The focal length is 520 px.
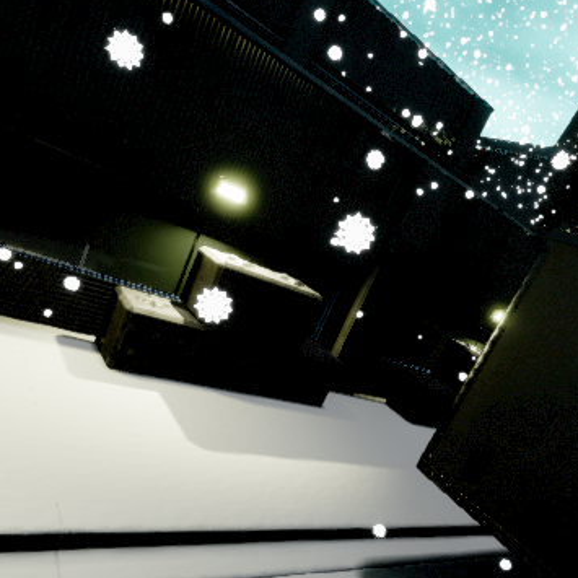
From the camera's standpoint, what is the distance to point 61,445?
204 inches

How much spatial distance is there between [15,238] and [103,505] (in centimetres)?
457

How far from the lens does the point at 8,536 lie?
12.7 feet

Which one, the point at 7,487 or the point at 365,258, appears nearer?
the point at 7,487

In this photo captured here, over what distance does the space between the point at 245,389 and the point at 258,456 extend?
2106 mm

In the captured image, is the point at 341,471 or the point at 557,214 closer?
the point at 341,471

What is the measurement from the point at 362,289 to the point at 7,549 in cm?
781

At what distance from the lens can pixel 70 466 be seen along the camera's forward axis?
4.91m

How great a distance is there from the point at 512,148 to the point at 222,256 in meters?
40.5

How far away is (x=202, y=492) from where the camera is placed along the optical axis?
529 centimetres

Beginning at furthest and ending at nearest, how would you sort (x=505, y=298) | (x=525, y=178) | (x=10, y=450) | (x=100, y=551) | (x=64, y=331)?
(x=525, y=178)
(x=505, y=298)
(x=64, y=331)
(x=10, y=450)
(x=100, y=551)

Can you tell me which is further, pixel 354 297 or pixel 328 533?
pixel 354 297

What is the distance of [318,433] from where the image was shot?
26.9 ft

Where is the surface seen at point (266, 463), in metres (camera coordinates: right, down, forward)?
(-0.27, 2.24, 6.48)

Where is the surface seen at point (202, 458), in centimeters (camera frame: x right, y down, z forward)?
(-99, 200, 600)

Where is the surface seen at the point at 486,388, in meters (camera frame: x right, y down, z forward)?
(1.94, 0.98, 4.87)

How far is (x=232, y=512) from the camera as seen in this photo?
5087 millimetres

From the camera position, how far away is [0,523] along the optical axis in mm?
3857

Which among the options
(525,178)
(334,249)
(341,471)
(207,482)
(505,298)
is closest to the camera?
(207,482)

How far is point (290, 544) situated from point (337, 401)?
5186 mm

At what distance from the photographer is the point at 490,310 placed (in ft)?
42.1

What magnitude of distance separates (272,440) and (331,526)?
1.91 meters

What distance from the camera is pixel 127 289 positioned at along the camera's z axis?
8.11m
